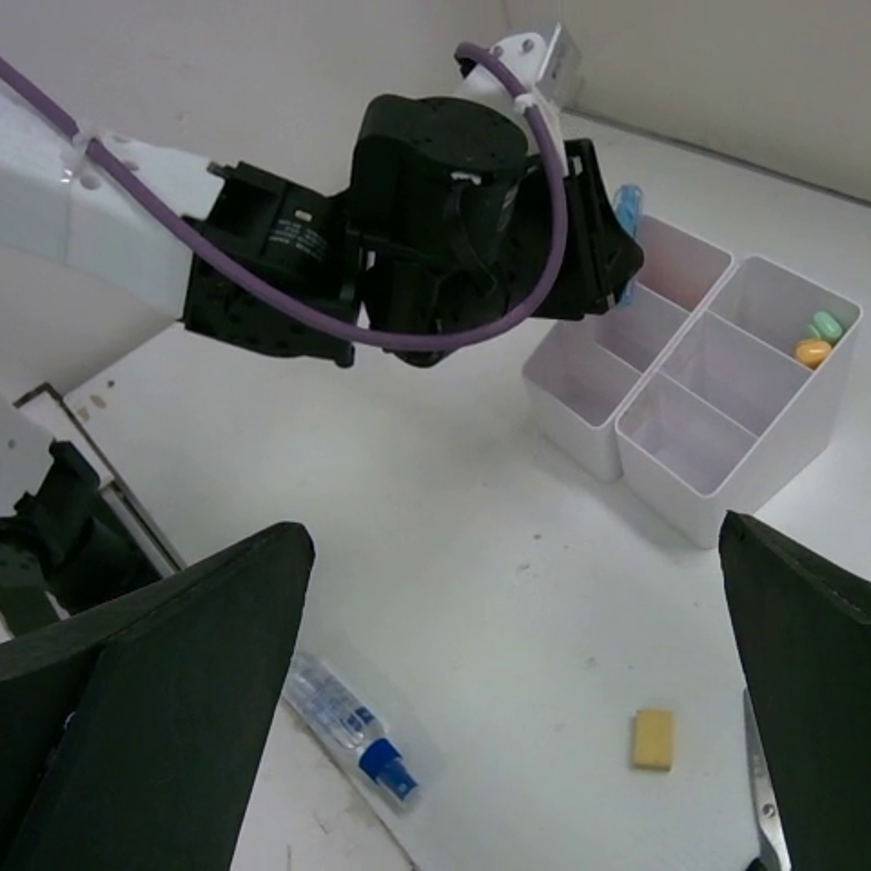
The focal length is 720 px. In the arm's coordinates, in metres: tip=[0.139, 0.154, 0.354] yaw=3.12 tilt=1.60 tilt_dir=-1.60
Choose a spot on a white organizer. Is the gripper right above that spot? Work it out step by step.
White organizer: at (677, 391)
Going straight down, the gripper lands at: (638, 868)
Offset right in the image ≈ 0.060 m
Offset up in the image ≈ 0.272 m
Image right, in the arm's axes = (cos(yaw), sin(yaw)) = (cos(3.12), sin(3.12)) = (-1.000, 0.022)
Image up, in the arm's axes = (-sin(yaw), cos(yaw)) = (-0.022, -1.000)
Move = offset right × image right + offset up × image up = 0.060 × (-1.000, 0.022) + 0.272 × (-0.022, -1.000) = (-0.066, -0.271) m
Target = tip + move = (0.139, 0.154) + (-0.066, -0.271) = (0.073, -0.117) m
Distance to move = √((-0.066)² + (-0.271)²) = 0.279 m
Lined up (within 0.02 m)? 0.279 ≥ 0.02, so no
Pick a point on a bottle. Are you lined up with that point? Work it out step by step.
Bottle: at (343, 724)
Going straight down, the gripper lands at: (638, 868)
Offset right in the image ≈ -0.184 m
Offset up in the image ≈ 0.088 m
Image right, in the arm's axes = (cos(yaw), sin(yaw)) = (cos(3.12), sin(3.12)) = (-1.000, 0.022)
Image up, in the arm's axes = (-sin(yaw), cos(yaw)) = (-0.022, -1.000)
Move = offset right × image right + offset up × image up = -0.184 × (-1.000, 0.022) + 0.088 × (-0.022, -1.000) = (0.182, -0.092) m
Target = tip + move = (0.139, 0.154) + (0.182, -0.092) = (0.321, 0.062) m
Distance to move = √(0.182² + (-0.092)²) = 0.204 m
Lined up (within 0.02 m)? 0.204 ≥ 0.02, so no
